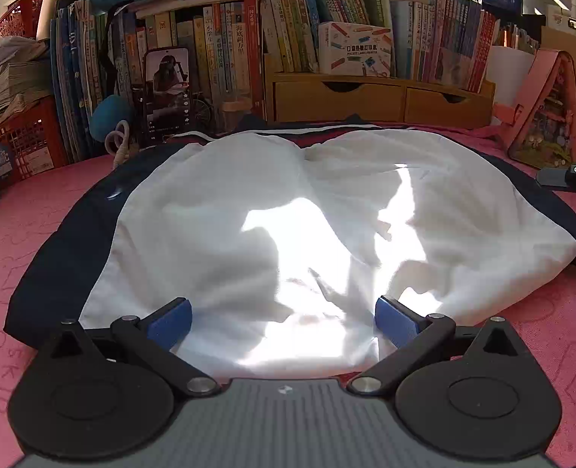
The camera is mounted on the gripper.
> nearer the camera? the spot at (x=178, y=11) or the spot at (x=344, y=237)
spot at (x=344, y=237)
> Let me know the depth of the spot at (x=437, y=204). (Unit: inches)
7.5
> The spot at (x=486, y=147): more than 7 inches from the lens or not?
yes
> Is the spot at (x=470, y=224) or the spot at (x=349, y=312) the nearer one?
spot at (x=349, y=312)
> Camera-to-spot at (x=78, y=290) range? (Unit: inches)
5.5
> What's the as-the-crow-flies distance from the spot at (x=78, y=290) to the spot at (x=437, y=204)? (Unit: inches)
10.1
